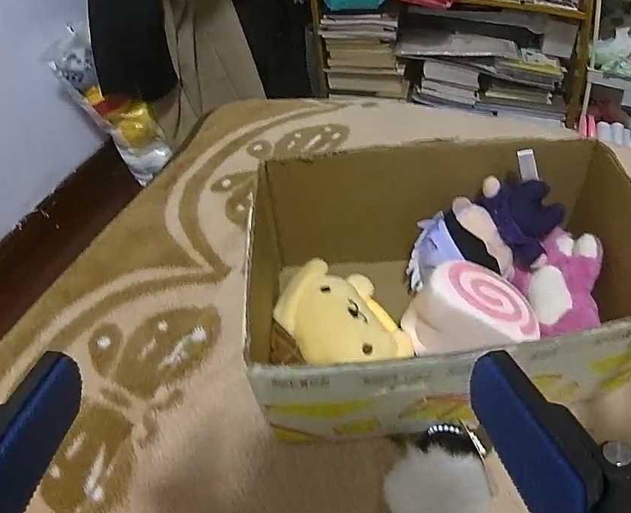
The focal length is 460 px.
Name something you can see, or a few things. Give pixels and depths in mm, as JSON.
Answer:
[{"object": "little white pompom", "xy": [436, 490], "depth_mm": 212}, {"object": "pink-and-purple plush", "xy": [551, 247], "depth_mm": 296}, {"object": "box", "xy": [432, 385], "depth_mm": 210}, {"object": "yellow bear", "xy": [343, 314], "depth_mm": 277}, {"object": "pink swirl roll", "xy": [478, 310], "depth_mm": 248}]

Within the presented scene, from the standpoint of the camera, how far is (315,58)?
1.119 meters

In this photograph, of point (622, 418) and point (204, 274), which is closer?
point (622, 418)

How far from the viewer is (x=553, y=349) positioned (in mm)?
196

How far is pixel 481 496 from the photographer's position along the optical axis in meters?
0.217

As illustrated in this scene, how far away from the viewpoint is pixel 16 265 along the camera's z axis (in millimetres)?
1024

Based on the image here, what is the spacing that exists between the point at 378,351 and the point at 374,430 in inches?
1.90

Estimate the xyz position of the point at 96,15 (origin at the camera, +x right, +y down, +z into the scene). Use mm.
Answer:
(-497, -550, 869)

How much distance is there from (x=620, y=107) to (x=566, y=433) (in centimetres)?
139.3

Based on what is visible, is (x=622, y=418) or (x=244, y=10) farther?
(x=244, y=10)

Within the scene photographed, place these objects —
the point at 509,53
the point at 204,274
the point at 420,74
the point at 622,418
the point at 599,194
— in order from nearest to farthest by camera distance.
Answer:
the point at 622,418, the point at 599,194, the point at 204,274, the point at 509,53, the point at 420,74

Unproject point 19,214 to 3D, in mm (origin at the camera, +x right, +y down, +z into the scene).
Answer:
(-768, -97, 1023)

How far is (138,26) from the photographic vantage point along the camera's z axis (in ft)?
2.925

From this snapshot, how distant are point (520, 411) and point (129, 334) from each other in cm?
33.0

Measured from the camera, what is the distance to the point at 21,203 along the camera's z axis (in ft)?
3.354

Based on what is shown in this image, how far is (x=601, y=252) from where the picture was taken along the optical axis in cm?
27.4

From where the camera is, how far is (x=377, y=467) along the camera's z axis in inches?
10.23

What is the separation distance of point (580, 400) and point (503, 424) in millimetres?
235
